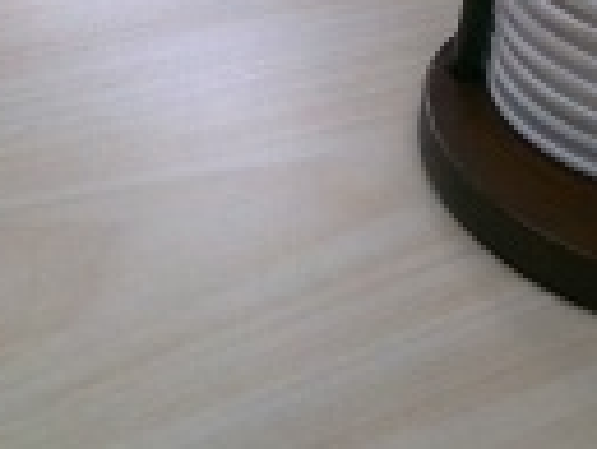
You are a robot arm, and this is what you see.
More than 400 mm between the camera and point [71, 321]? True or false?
false
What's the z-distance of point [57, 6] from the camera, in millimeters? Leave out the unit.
262
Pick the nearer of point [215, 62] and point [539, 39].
point [539, 39]
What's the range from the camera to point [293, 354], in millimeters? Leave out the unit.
175
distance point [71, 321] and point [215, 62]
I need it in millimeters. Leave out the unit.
89
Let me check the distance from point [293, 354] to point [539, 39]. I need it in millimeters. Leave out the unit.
74
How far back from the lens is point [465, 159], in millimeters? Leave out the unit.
196
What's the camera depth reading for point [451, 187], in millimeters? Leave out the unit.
199
